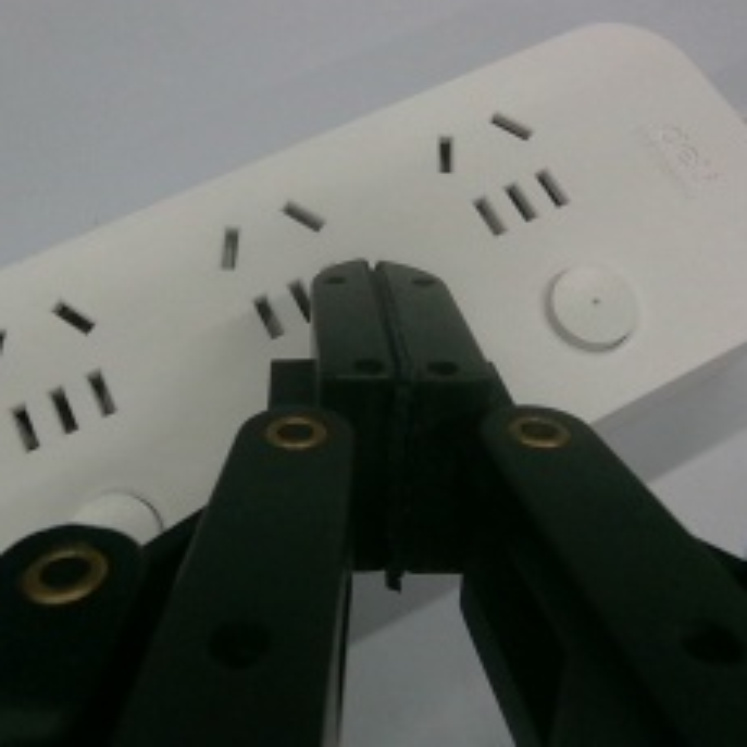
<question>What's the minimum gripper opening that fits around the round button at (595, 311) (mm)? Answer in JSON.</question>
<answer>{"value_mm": 14}</answer>
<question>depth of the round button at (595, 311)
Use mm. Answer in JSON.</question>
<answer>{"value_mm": 113}</answer>
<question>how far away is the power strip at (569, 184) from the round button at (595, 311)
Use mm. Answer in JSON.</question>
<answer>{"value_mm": 25}</answer>
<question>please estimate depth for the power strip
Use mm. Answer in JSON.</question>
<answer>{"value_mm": 123}</answer>
